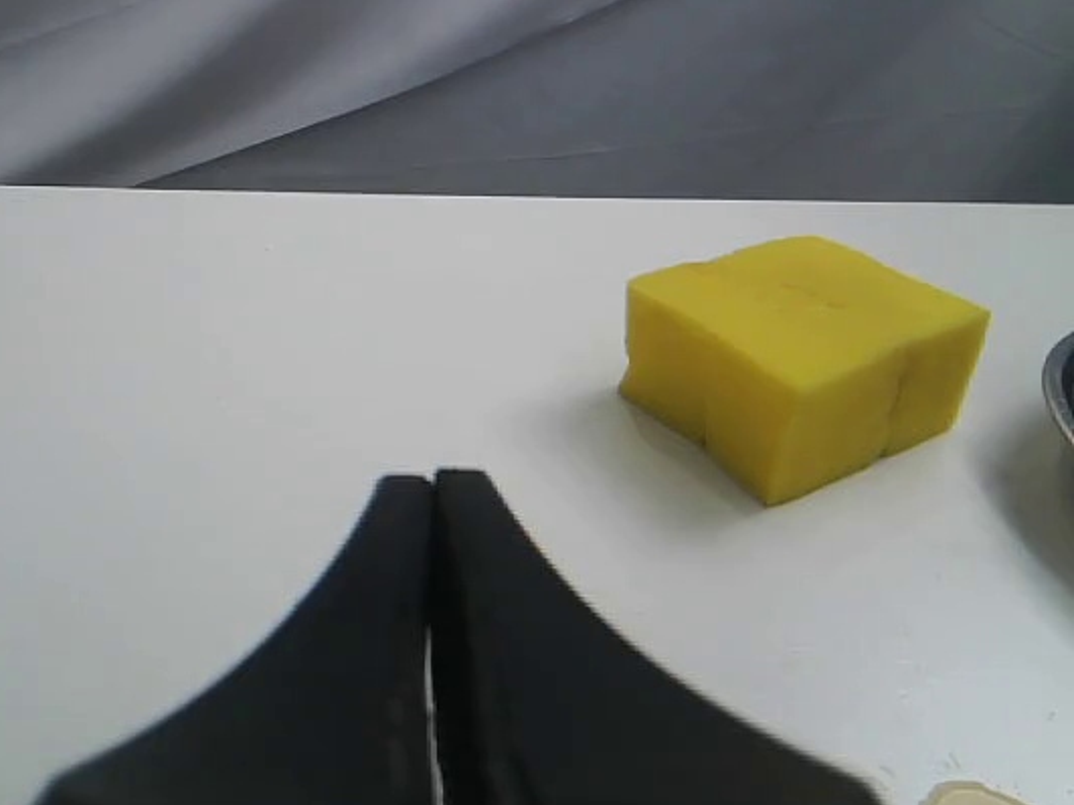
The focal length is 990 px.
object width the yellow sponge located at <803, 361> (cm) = 15.3
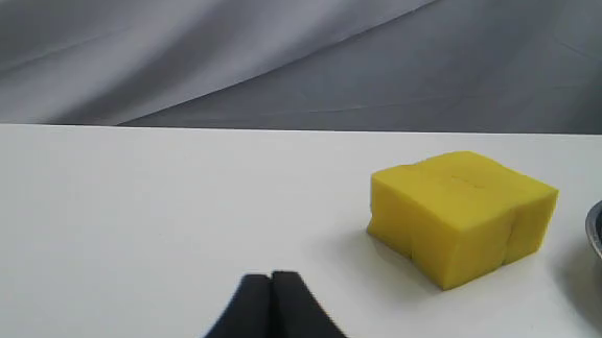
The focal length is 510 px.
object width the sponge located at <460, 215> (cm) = 15.2
